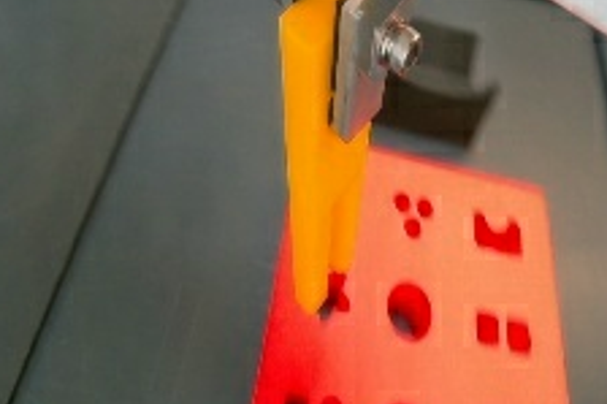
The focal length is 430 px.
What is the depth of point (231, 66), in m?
0.493
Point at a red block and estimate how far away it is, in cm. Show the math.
Location: (432, 380)
Edge pixels: (266, 336), (559, 336)
Apparent span = 559 - 266 = 293 px
True span ~ 22.9 cm
Distance = focal length * true span / apparent span = 430 * 22.9 / 293 = 33.6 cm
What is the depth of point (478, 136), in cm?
47.4
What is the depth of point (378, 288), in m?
0.338
